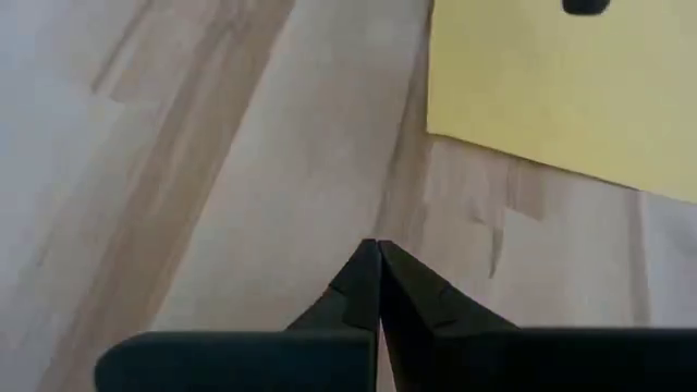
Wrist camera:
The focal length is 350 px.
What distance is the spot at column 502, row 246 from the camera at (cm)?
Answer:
16.8
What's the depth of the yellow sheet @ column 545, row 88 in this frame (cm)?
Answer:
21.0
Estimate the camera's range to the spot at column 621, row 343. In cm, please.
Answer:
3.5
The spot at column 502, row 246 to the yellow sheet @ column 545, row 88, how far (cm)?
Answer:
10.7
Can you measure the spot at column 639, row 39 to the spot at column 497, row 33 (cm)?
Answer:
12.6
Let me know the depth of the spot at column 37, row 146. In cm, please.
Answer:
13.0
